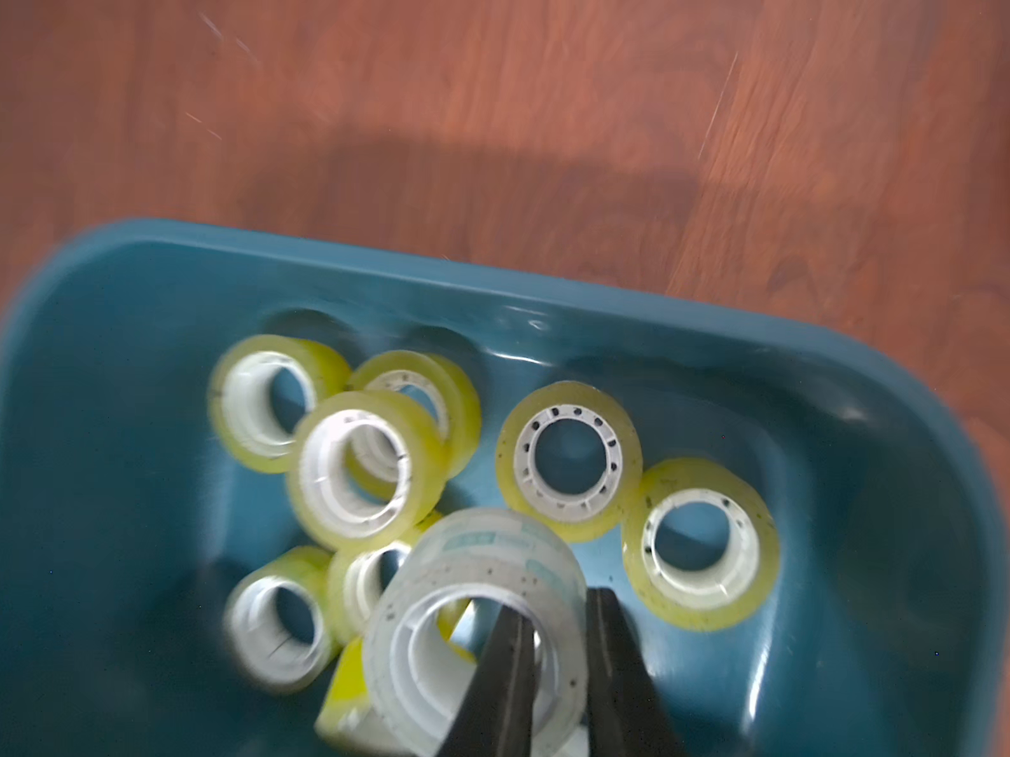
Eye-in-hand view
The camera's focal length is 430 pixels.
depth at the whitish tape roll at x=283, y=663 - 16 centimeters
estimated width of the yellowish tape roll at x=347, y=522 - 5 centimeters
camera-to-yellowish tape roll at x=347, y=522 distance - 14 centimeters
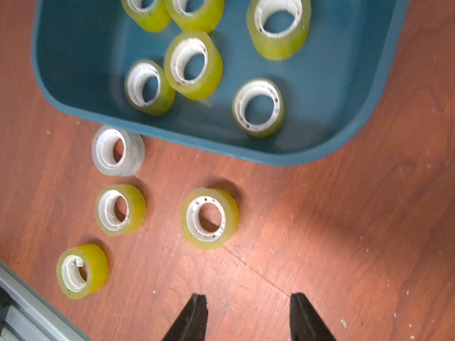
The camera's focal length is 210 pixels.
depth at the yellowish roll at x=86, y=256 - 21 centimeters
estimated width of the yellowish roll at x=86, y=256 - 5 centimeters
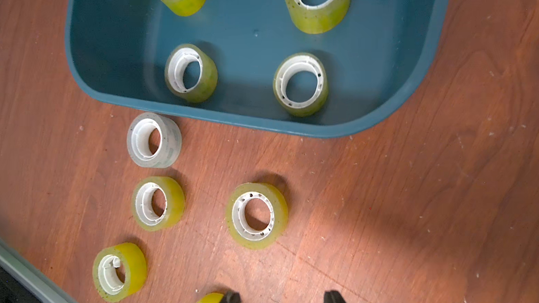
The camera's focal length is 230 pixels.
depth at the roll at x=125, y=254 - 22 centimeters
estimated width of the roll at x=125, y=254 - 5 centimeters
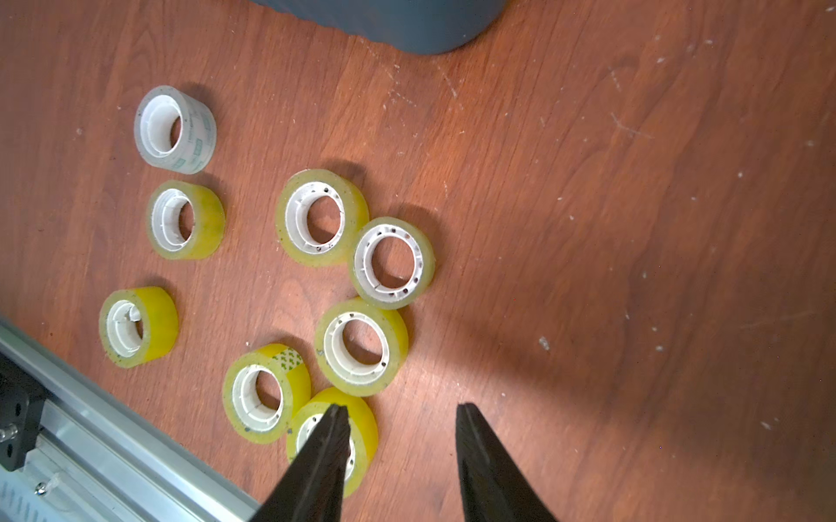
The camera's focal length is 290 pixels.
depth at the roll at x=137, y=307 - 19 centimeters
